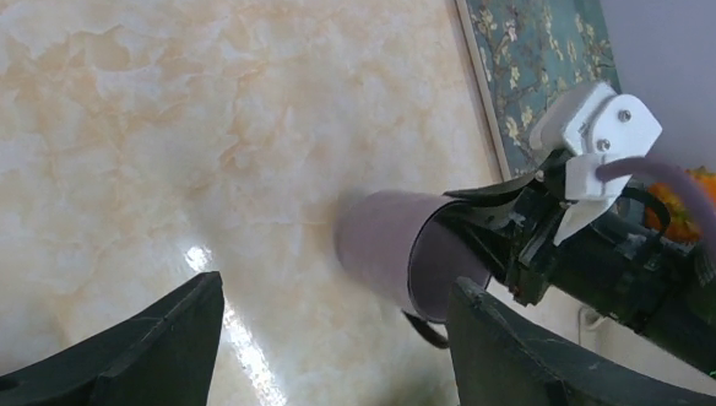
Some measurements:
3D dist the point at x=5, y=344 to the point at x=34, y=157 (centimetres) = 10.6
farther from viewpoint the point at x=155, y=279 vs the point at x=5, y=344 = point at x=155, y=279
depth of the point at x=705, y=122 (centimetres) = 75.5
